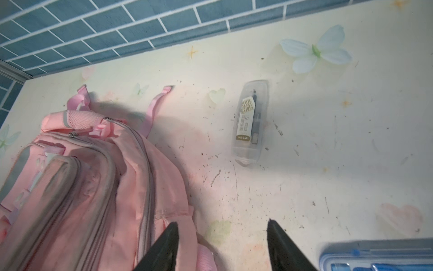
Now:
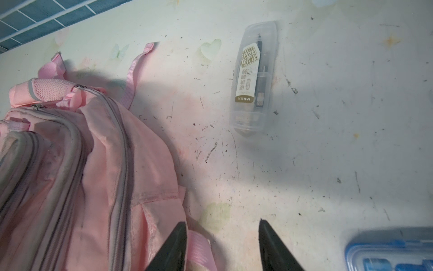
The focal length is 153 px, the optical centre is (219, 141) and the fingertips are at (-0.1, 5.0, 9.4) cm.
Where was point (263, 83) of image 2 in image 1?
[257, 126]
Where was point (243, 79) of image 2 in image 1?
[242, 122]
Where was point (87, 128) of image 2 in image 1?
[121, 156]
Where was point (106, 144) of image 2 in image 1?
[137, 169]
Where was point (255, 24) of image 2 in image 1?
[251, 81]
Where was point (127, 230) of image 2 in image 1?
[151, 239]
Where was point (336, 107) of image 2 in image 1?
[310, 147]
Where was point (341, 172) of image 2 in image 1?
[315, 197]
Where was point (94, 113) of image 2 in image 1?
[126, 144]
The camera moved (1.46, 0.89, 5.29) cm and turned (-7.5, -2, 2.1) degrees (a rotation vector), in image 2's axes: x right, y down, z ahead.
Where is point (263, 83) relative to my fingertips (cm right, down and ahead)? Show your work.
Same point in image 1: (257, 126)
Lens distortion: small, but non-square pixels can throw off triangulation
Estimated depth: about 18.0 cm
Right of the camera: about 5.1 cm
Down from the camera: about -6.4 cm
Offset = (right, down, depth) - fingertips = (5.1, -6.4, 18.0) - (-0.1, 5.0, 9.4) = (5.2, -11.4, 8.6) cm
Between the fingers? no
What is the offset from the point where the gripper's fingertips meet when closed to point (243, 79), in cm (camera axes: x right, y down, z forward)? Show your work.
Same point in image 1: (242, 122)
Lens distortion: small, but non-square pixels can throw off triangulation
Estimated depth: about 18.4 cm
Right of the camera: about 2.9 cm
Down from the camera: about -7.0 cm
Offset = (right, down, depth) - fingertips = (2.9, -7.0, 18.4) - (-0.1, 5.0, 9.4) = (3.0, -12.0, 9.0) cm
Between the fingers? no
